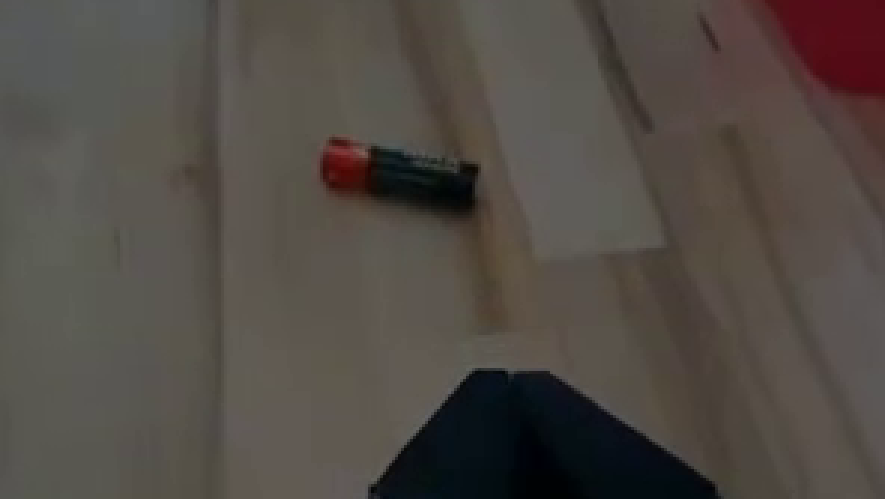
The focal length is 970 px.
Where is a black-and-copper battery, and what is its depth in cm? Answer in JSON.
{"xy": [363, 168], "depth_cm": 30.0}
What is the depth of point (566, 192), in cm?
31.0
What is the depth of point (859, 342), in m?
0.274
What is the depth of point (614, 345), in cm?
27.1
